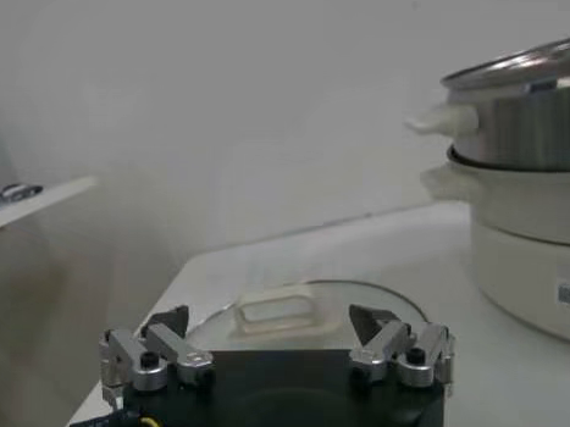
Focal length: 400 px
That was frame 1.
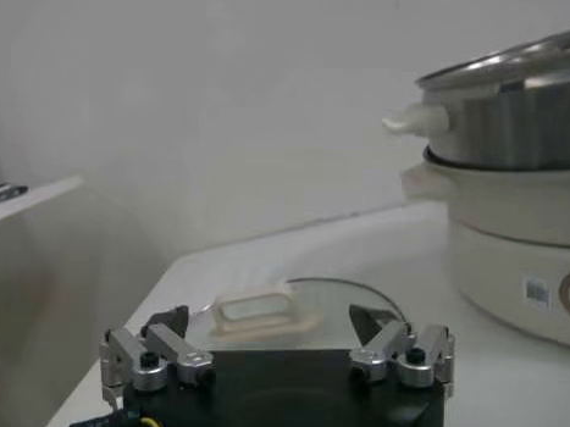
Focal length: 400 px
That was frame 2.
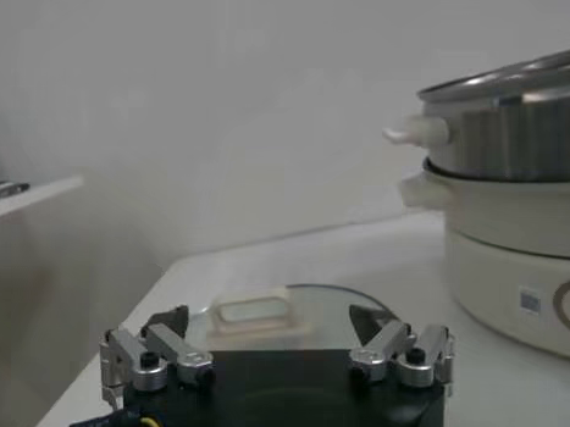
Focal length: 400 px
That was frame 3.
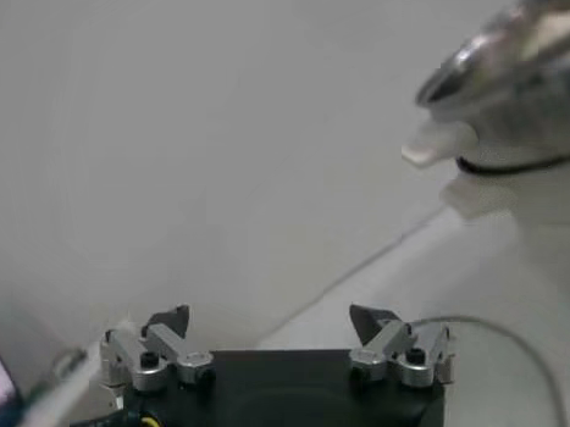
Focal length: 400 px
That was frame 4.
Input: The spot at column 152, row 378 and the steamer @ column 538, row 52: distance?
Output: About 26.4 cm.
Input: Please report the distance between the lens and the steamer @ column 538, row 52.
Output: About 24.0 cm.
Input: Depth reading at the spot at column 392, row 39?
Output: About 64.3 cm.
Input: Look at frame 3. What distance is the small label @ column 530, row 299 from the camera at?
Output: About 32.3 cm.
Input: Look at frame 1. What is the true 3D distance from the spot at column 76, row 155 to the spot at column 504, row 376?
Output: About 76.4 cm.
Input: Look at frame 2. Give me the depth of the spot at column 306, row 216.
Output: About 75.7 cm.
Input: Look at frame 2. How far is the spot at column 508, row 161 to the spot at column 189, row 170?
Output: About 56.3 cm.
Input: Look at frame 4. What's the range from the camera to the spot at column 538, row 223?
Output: About 33.6 cm.
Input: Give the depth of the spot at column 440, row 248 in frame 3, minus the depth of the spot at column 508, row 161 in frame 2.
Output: 27.6 cm.
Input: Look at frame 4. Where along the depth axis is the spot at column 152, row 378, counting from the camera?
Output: About 14.8 cm.
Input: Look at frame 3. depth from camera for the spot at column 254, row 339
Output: About 40.2 cm.
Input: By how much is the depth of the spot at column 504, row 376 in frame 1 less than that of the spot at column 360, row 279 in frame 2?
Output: 19.1 cm.
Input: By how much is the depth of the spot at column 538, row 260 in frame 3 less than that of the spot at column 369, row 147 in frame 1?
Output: 40.2 cm.
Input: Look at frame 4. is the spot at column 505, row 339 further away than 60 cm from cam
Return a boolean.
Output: False
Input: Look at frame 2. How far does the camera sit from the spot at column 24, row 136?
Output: About 74.8 cm.
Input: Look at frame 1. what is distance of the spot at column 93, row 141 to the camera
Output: About 74.6 cm.
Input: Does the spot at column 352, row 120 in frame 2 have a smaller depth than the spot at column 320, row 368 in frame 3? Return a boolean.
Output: False
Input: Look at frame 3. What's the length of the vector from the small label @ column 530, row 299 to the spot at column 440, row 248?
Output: About 25.4 cm.
